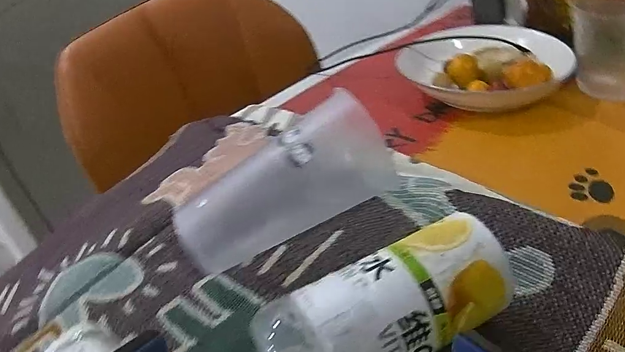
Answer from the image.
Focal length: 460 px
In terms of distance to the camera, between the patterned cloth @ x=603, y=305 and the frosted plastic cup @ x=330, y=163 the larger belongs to the frosted plastic cup.
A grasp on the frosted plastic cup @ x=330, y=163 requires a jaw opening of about 0.068 meters.
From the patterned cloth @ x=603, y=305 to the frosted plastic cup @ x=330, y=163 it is 0.194 meters.
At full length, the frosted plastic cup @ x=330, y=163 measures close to 0.152 meters.
